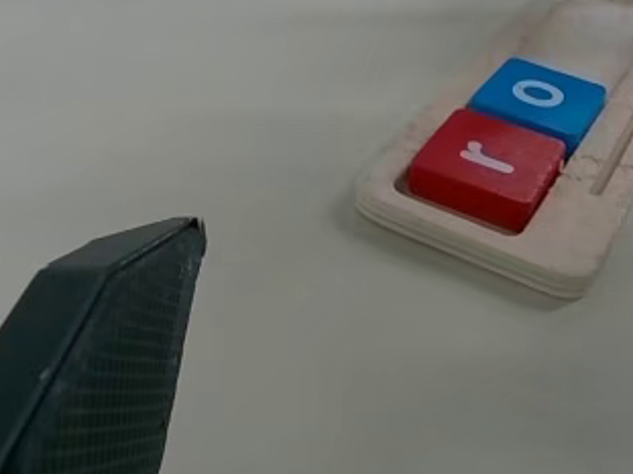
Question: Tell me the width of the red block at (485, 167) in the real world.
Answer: 0.035 metres.

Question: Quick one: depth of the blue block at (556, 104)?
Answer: 0.241 metres.

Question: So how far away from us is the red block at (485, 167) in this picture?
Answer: 0.212 metres.

